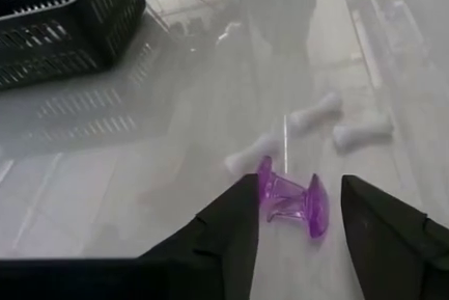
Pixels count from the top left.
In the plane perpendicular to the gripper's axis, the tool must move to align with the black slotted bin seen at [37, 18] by 6 inches left and 2 inches up.
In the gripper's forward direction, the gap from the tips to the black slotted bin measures 4 inches.
